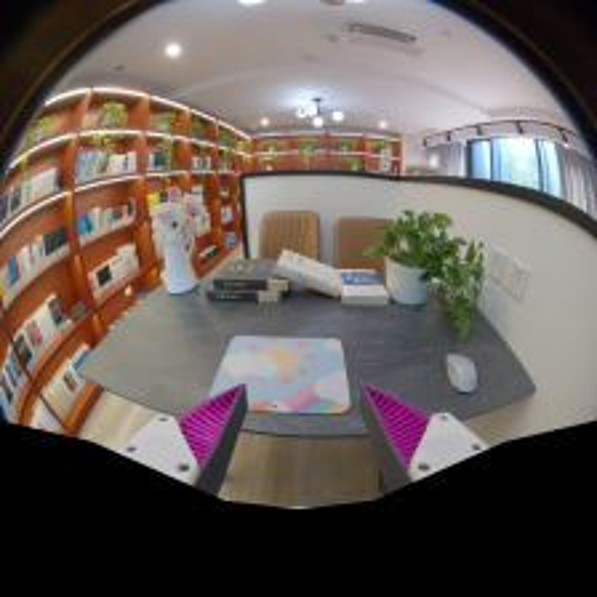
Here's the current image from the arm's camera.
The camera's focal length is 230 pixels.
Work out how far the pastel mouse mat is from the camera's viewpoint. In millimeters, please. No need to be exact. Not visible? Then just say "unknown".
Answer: 436 mm
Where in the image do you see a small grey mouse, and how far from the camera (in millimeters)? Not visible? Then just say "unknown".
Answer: (462, 371), 359 mm
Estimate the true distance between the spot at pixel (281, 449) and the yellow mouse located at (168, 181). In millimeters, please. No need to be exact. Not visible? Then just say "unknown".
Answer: unknown
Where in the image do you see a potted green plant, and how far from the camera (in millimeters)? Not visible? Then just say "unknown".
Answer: (427, 257), 524 mm
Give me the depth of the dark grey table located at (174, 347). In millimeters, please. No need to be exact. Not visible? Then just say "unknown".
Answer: 501 mm
